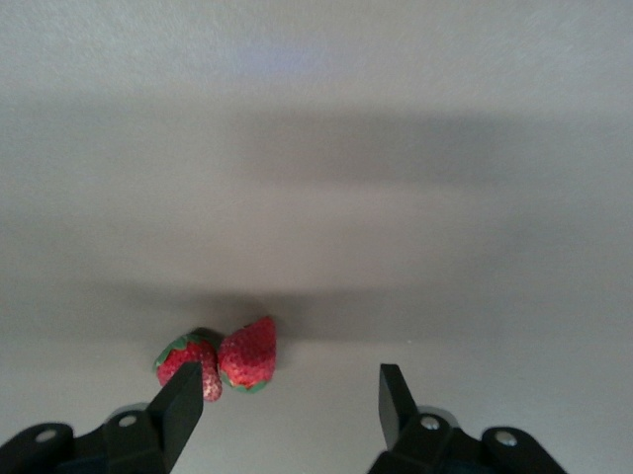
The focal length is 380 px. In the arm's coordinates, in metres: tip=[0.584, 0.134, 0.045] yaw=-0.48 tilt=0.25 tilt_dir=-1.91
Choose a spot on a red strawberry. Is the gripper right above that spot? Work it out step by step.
Red strawberry: at (247, 353)
Going straight down, the gripper lands at: (294, 315)
Error right in the image ≈ -0.024 m
Error up in the image ≈ -0.007 m
Image right, in the arm's axes = (cos(yaw), sin(yaw)) = (cos(-0.48), sin(-0.48)) = (0.887, -0.462)
Image up, in the arm's axes = (-sin(yaw), cos(yaw)) = (0.462, 0.887)
Move = error right · image right + error up · image up = -0.024 · (0.887, -0.462) + (-0.007) · (0.462, 0.887) = (-0.025, 0.005) m
Target = tip + move = (0.584, 0.134) + (-0.025, 0.005) = (0.559, 0.139) m
Length of the move = √((-0.025)² + 0.005²) = 0.025 m
Lined up (within 0.02 m)? 0.025 ≥ 0.02, so no
